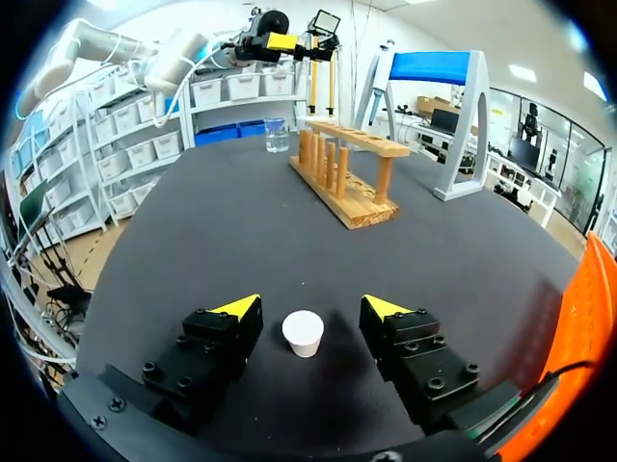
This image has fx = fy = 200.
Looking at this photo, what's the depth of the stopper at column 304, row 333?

Somewhere near 9.0 centimeters.

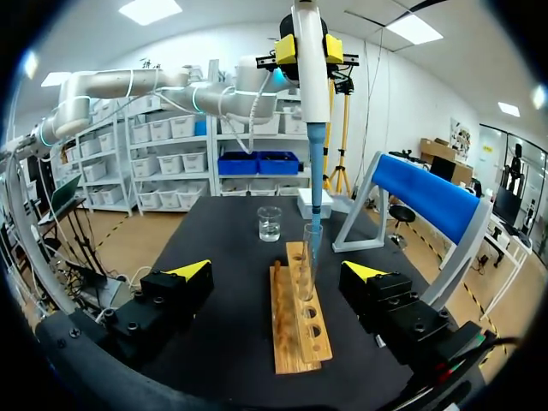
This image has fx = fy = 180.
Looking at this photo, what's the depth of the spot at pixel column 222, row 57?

Somewhere near 174.9 centimeters.

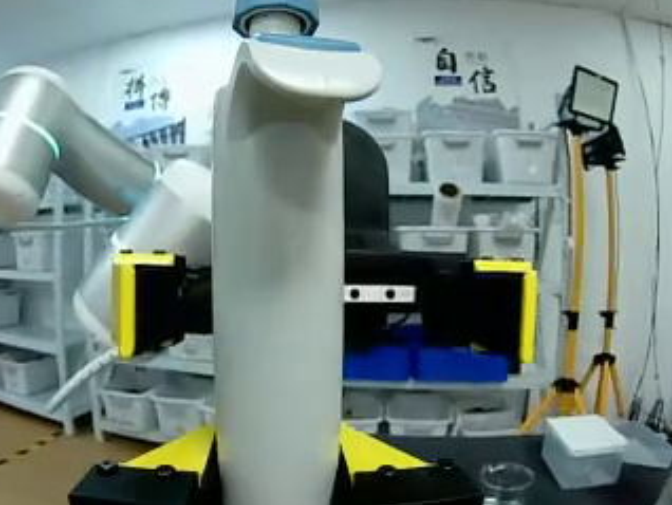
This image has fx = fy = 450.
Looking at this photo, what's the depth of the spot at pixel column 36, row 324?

Somewhere near 269.3 centimeters.

